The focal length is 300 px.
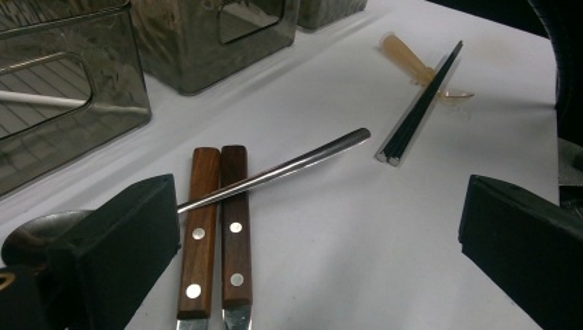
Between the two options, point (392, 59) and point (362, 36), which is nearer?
point (392, 59)

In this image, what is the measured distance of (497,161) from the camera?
23.7 centimetres

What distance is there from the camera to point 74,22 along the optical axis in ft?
0.457

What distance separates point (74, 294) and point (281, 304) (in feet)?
0.338

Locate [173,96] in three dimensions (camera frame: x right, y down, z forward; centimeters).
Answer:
(-9.1, -5.3, 23.1)

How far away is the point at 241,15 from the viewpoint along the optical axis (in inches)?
9.13

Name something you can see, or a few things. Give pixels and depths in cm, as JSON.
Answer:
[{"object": "amber translucent utensil", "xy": [404, 55], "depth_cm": 32.2}, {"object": "metal spoon", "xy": [275, 171], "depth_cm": 16.9}]

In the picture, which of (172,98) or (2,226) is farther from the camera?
(172,98)

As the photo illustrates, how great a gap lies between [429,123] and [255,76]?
6.27 inches

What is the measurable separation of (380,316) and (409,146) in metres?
0.135

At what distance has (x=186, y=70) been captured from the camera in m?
0.217

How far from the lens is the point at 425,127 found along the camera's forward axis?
0.254 metres

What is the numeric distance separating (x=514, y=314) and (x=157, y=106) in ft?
0.842

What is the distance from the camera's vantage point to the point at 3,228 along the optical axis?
14.4 cm

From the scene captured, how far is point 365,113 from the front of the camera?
254 millimetres

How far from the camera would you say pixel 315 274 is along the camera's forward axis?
15.3 centimetres

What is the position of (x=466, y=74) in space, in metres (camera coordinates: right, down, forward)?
(0.196, -0.101, 0.332)

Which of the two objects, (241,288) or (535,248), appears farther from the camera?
(241,288)
